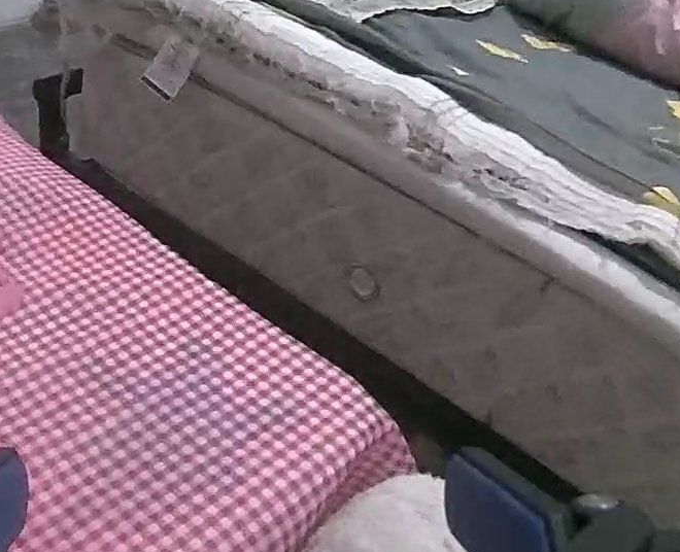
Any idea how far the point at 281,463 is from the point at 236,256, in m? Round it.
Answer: 0.51
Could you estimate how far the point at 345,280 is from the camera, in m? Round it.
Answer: 0.77
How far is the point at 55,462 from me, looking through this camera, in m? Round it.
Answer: 0.35
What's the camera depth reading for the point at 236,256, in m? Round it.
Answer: 0.87
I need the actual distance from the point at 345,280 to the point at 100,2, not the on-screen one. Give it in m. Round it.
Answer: 0.43
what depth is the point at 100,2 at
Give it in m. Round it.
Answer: 0.82
